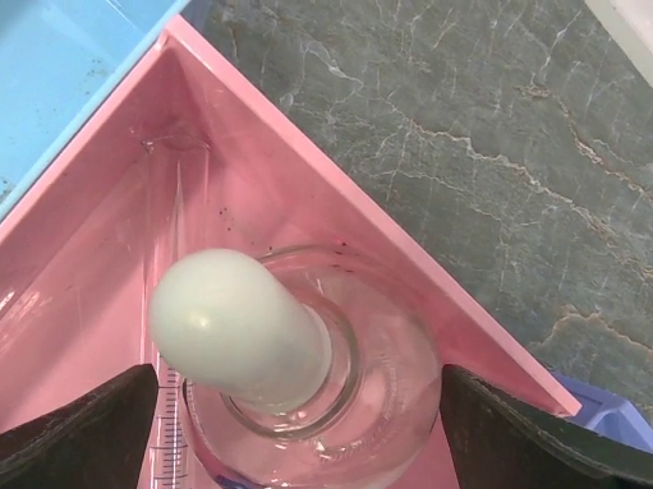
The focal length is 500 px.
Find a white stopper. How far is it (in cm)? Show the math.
Pixel: (230, 328)
Endpoints: (214, 385), (270, 273)
Span in pixels = √((270 - 214)² + (385 - 273)²) = 125 px
Real span ≈ 2.5 cm
Depth = focal length × real span / span in pixels = 500 × 2.5 / 125 = 10.0 cm
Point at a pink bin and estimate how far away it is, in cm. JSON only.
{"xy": [40, 319], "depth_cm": 17.1}
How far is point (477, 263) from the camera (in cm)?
21.6
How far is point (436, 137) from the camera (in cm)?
20.3
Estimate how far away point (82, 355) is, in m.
0.177
